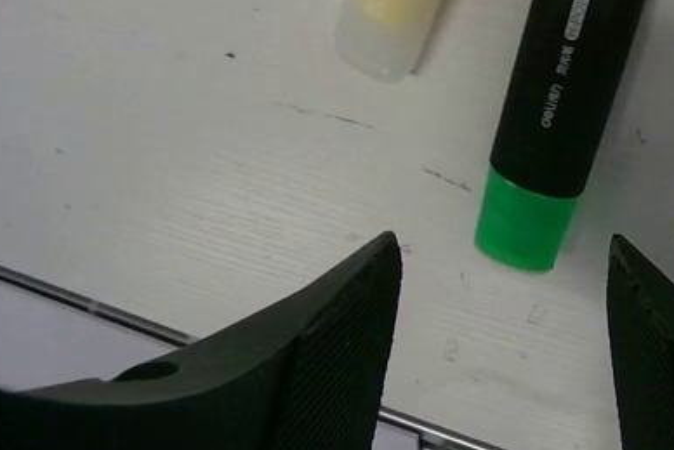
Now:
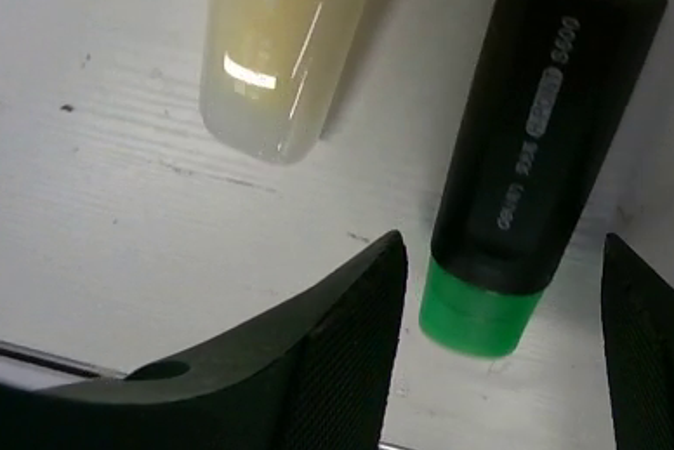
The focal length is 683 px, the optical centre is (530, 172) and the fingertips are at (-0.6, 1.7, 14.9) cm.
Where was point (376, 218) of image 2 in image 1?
[447, 149]
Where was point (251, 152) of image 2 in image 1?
[365, 71]
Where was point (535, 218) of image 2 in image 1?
[571, 118]
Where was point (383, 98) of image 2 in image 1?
[462, 43]
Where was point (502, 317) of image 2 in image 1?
[544, 221]
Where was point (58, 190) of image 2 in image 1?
[204, 134]
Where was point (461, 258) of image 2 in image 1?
[513, 159]
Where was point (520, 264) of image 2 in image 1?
[560, 165]
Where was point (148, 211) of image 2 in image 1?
[271, 152]
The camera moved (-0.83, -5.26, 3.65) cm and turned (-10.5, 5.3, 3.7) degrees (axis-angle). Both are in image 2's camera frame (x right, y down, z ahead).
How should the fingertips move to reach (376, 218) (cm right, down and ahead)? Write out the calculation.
In image 1: (447, 149)
Lens distortion: small
Corrected for the turn = (447, 149) rotated by (10.5, -5.3, -3.7) degrees = (374, 28)
Shift in y = 28 - 218 = -190 px
Pixels from centre = 28 - 172 = -144 px
Depth = (focal length * move down - pixels from centre * move ahead) / shift = (683 * (-5.26) - (-144) * 3.65) / (-190) = (-3592.58 - (-525.6)) / (-190) = -3066.98 / (-190) = 16.1 cm
Right of the camera = (x - centre x) * depth / focal length = (376 - 530) * 16.1 / 683 = -3.6 cm
Down from the camera = (y - centre y) * depth / focal length = (218 - 172) * 16.1 / 683 = 1.1 cm
Offset = (right, down, depth) - fingertips = (-3.6, 1.1, 16.1) - (-0.6, 1.7, 14.9) = (-3.0, -0.6, 1.2) cm
Would the fingertips close on that exact spot? maybe
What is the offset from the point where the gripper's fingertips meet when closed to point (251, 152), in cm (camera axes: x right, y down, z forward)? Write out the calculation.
In image 1: (365, 71)
Lens distortion: small
Corrected for the turn = (365, 71) rotated by (10.5, -5.3, -3.7) degrees = (276, -53)
Shift in y = -53 - 152 = -205 px
Pixels from centre = -53 - 172 = -225 px
Depth = (focal length * move down - pixels from centre * move ahead) / shift = (683 * (-5.26) - (-225) * 3.65) / (-205) = (-3592.58 - (-821.25)) / (-205) = -2771.33 / (-205) = 13.5 cm
Right of the camera = (x - centre x) * depth / focal length = (251 - 530) * 13.5 / 683 = -5.5 cm
Down from the camera = (y - centre y) * depth / focal length = (152 - 172) * 13.5 / 683 = -0.4 cm
Offset = (right, down, depth) - fingertips = (-5.5, -0.4, 13.5) - (-0.6, 1.7, 14.9) = (-4.9, -2.1, -1.4) cm
Would the fingertips close on that exact spot? no
